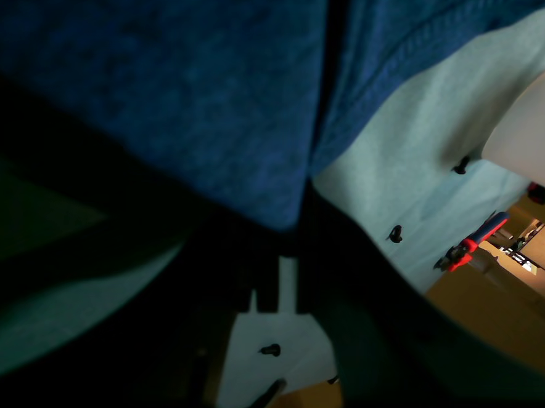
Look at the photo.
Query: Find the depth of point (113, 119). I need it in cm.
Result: Close to 7.0 centimetres.
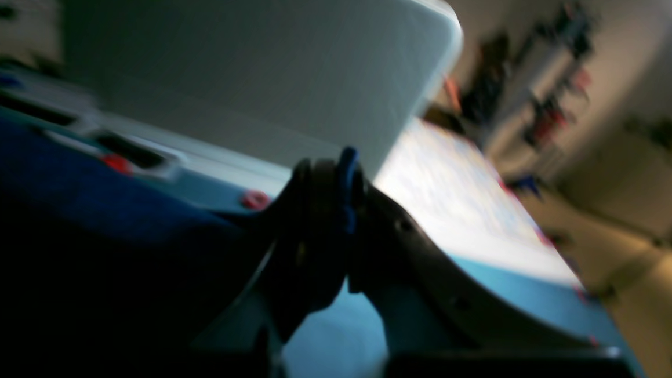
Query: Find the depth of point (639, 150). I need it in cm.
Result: Close to 308.4 centimetres.
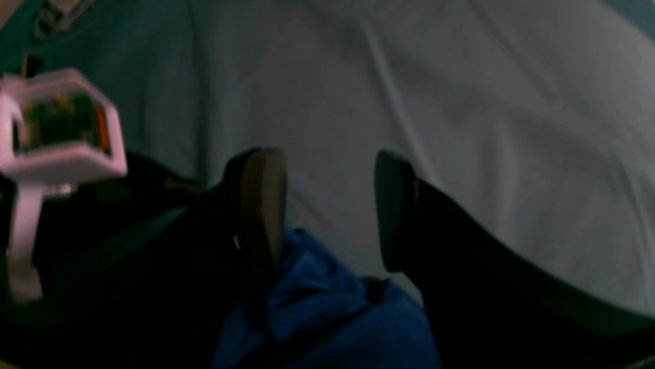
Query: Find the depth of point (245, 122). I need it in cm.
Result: Close to 22.6 centimetres.
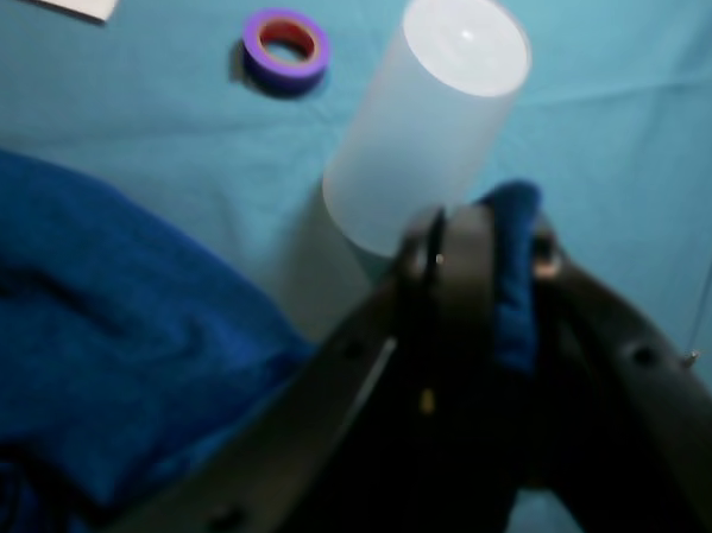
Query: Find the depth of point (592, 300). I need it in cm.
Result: Close to 8.8 centimetres.
